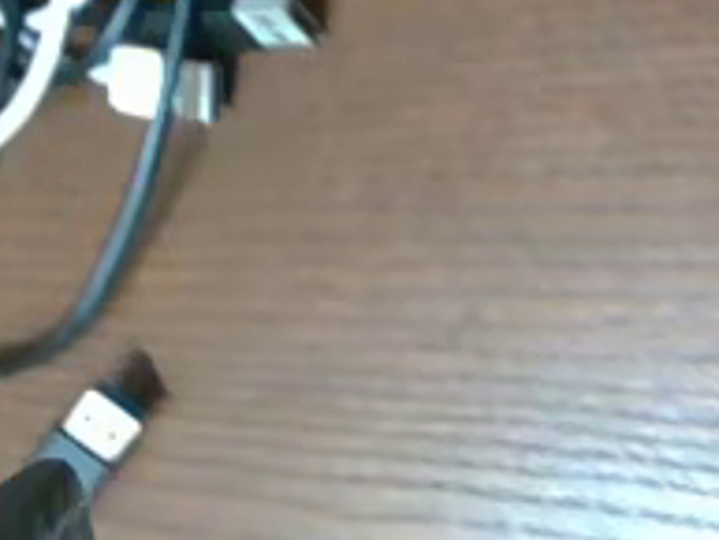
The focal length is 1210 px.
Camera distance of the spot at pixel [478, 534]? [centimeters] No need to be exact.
Relative to the camera, the spot at pixel [478, 534] sits at a depth of 23 cm.
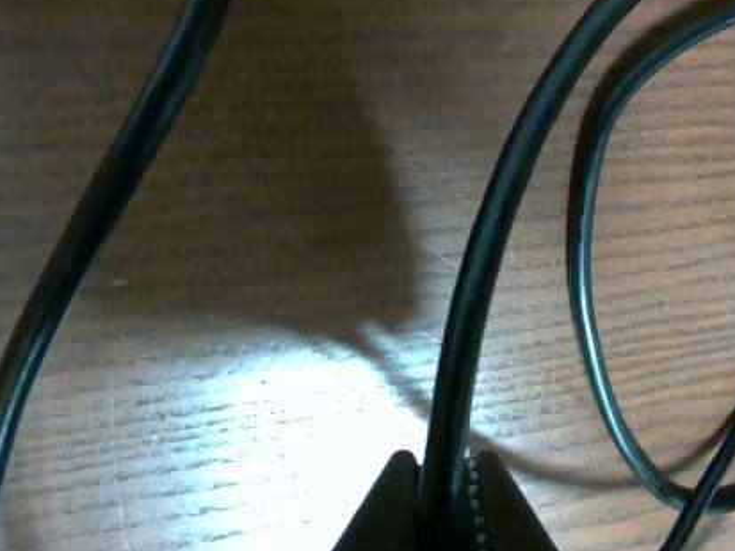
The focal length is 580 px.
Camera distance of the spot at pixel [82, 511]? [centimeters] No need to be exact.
Relative to the camera, the spot at pixel [82, 511] sits at a depth of 12 cm.
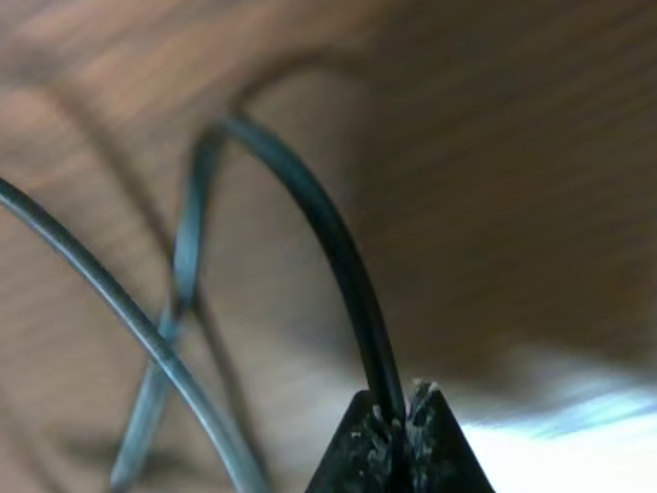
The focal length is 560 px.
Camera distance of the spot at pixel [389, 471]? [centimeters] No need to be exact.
Relative to the camera, the spot at pixel [389, 471] sits at a depth of 7 cm.
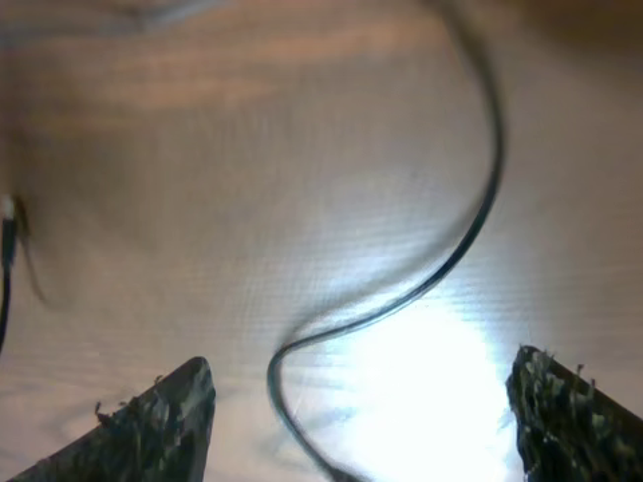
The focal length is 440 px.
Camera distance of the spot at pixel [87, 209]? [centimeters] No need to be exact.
Relative to the camera, the spot at pixel [87, 209] sits at a depth of 28 cm.
